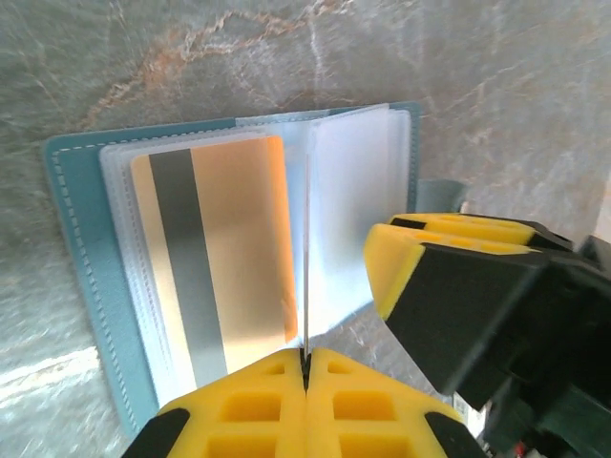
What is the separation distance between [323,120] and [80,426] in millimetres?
138

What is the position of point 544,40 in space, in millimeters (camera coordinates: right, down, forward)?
(178, -138, 271)

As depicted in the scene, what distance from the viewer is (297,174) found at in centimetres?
14.4

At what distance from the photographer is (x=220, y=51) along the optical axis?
0.124 m

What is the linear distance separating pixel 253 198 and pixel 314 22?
7.4 centimetres

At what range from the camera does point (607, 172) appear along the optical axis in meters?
0.467

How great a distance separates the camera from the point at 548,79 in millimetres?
291

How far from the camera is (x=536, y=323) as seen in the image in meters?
0.119

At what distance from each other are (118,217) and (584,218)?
52.3 centimetres

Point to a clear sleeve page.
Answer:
[307, 239]

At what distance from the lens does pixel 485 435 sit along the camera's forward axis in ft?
0.433

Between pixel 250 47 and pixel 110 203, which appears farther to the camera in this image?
pixel 250 47

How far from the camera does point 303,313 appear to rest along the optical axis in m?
0.164

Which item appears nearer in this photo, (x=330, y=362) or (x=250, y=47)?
(x=330, y=362)

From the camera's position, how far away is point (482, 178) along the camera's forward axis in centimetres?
26.0

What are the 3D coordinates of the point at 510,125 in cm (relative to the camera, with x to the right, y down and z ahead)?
(15.0, -7.5, 26.8)

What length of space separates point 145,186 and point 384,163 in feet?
0.359

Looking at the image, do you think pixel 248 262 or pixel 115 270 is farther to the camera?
pixel 248 262
